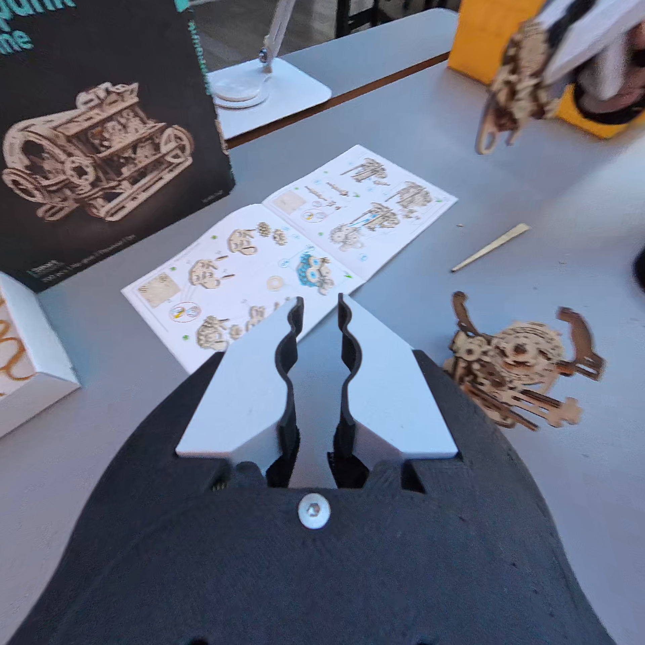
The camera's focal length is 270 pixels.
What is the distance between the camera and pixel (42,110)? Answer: Approximately 16.0 centimetres
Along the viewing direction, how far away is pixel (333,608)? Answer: Approximately 4.0 centimetres
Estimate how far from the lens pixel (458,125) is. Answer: Approximately 36.0 centimetres
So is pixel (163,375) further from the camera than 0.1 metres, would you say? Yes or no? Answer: Yes
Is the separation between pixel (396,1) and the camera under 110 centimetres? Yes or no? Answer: No
